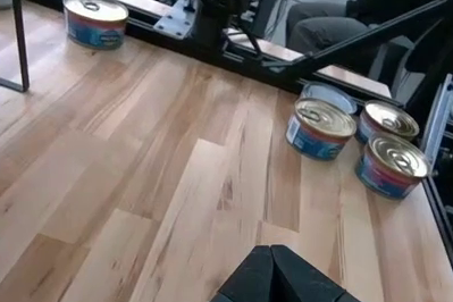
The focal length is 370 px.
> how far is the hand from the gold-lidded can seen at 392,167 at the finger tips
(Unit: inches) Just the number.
15.1
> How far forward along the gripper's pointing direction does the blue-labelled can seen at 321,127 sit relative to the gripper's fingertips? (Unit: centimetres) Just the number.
37.0
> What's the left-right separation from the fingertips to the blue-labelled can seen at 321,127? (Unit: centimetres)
right by 9.2
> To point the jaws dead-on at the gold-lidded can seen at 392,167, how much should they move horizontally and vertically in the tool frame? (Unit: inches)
right by 6.8, down by 2.3
